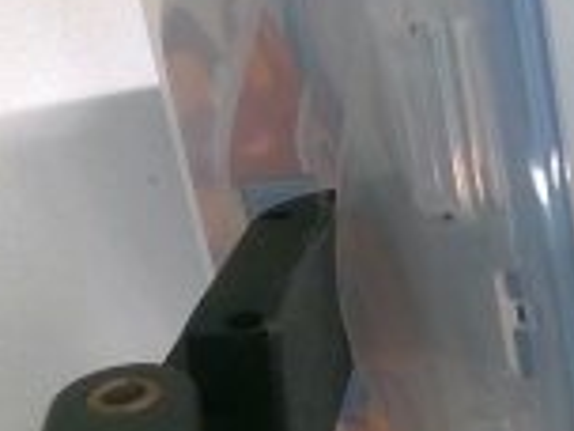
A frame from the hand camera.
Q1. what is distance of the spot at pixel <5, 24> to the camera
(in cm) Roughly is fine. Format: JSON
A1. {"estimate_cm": 15}

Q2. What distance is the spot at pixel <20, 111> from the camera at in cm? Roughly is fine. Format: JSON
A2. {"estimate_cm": 15}

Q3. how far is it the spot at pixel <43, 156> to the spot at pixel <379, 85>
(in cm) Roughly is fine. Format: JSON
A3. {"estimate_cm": 7}

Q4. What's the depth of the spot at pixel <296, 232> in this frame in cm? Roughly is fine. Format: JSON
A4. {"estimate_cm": 10}

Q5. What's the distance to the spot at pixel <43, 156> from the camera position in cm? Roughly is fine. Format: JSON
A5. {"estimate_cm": 15}

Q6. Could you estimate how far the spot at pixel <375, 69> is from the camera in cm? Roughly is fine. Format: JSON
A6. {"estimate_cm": 10}

